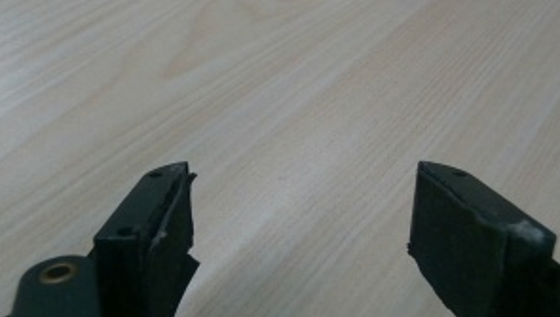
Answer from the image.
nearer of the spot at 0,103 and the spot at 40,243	the spot at 40,243
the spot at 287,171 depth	157 millimetres
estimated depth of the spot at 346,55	193 millimetres
